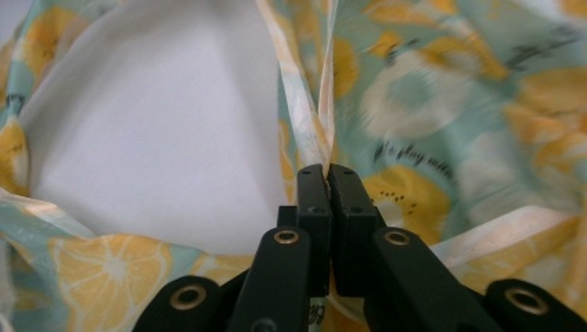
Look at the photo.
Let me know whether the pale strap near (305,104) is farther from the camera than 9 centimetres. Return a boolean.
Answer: true
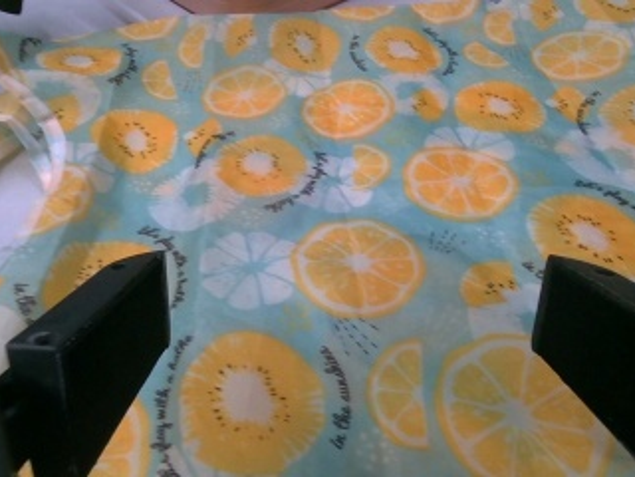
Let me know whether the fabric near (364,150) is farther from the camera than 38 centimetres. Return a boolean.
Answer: false
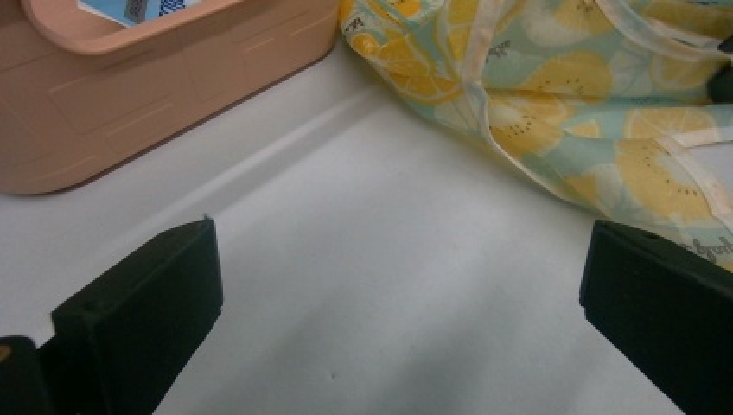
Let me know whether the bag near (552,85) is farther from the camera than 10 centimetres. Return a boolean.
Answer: true
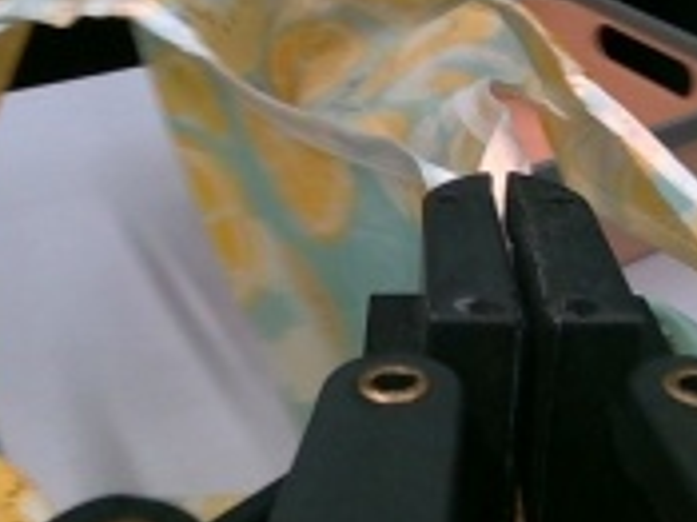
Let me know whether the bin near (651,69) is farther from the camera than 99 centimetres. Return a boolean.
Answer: false
